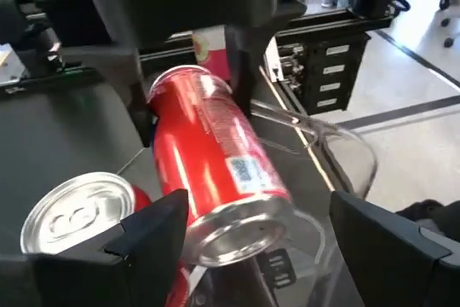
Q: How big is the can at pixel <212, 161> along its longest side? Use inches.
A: 4.7
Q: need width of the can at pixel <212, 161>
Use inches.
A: 2.3
